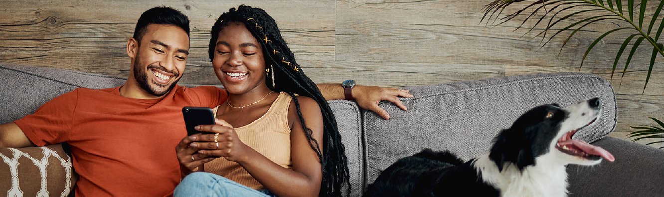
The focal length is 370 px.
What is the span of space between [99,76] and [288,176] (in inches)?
38.8

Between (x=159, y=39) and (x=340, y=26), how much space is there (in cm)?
88

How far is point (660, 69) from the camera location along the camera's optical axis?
6.33ft

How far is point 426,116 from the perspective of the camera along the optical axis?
1343mm

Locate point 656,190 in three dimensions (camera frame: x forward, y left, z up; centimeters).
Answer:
(98, -87, -24)

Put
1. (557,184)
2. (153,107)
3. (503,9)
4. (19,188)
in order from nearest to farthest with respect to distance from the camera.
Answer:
(557,184) < (19,188) < (153,107) < (503,9)

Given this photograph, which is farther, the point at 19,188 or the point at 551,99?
the point at 551,99

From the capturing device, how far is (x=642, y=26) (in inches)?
74.7

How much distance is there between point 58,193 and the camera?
3.76 ft

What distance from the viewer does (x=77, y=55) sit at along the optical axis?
1.79 metres

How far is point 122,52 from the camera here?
1794 mm

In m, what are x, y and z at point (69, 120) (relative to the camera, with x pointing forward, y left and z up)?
(1.17, 0.83, -0.07)

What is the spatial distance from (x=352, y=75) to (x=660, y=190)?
124 cm

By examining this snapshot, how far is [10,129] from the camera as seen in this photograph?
114cm

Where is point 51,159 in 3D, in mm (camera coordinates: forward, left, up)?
(1132, 863, -189)

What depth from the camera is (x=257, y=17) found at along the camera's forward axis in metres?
1.19

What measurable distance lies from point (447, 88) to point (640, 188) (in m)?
0.65

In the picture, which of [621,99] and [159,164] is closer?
[159,164]

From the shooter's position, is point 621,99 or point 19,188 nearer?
point 19,188

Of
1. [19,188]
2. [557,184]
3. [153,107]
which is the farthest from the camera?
[153,107]

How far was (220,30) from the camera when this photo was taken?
121 cm

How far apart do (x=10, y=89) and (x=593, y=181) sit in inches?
76.5

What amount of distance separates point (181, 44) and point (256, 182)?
0.56 m
